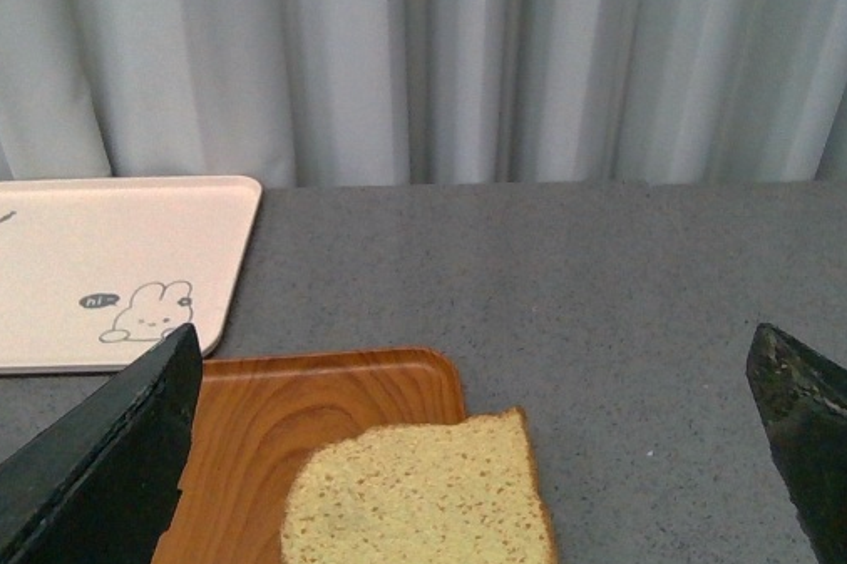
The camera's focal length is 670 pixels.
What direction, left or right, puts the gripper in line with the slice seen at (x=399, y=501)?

Left.

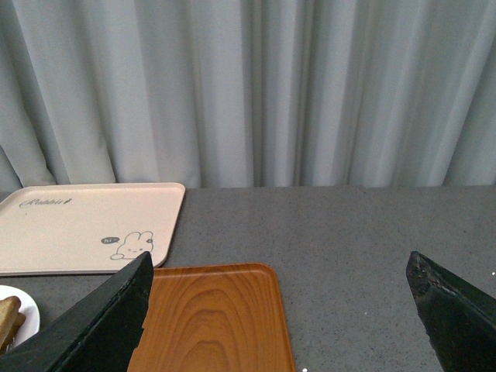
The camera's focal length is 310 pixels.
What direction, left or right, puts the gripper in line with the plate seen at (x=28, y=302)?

Left.

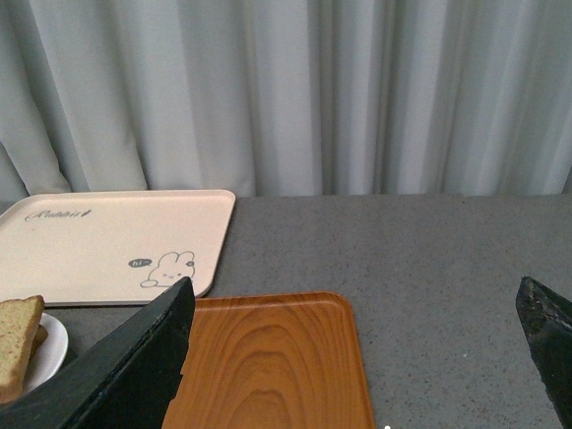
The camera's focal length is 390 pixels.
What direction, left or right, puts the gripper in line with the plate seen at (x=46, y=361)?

Left.

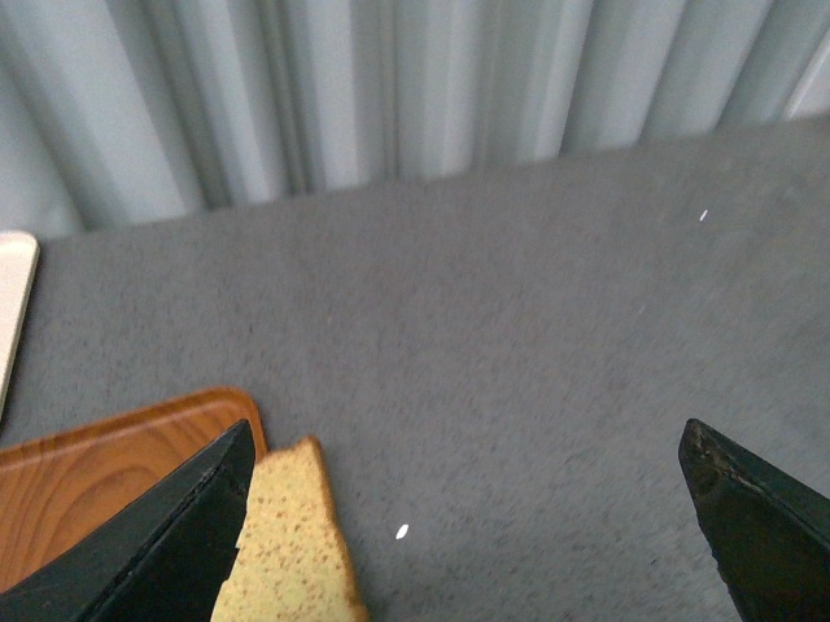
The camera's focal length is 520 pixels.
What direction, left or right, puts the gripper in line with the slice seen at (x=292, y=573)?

Left.

